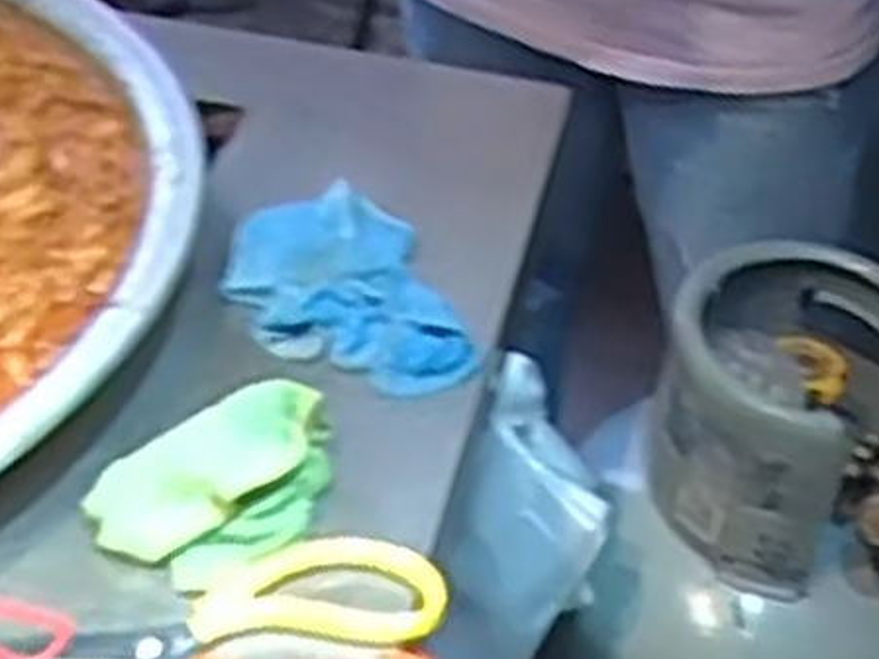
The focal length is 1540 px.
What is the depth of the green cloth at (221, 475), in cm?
68.7
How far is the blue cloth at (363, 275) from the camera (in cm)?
81.0
